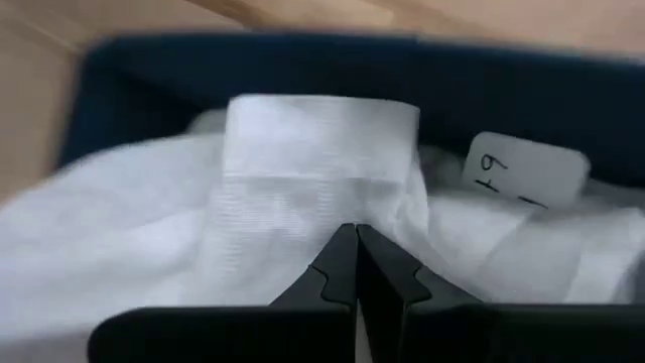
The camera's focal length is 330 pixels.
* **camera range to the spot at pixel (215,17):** 269 mm
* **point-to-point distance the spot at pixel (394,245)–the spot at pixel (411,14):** 178 mm
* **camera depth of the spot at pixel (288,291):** 63 mm
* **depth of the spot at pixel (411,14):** 210 mm
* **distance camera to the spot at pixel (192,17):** 277 mm
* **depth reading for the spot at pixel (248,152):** 141 mm
